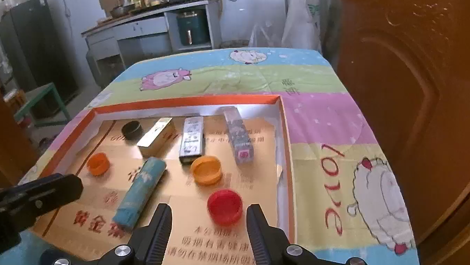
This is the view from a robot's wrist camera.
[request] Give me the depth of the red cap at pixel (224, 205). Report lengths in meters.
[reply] 0.178m
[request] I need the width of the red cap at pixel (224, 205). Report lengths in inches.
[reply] 1.2in
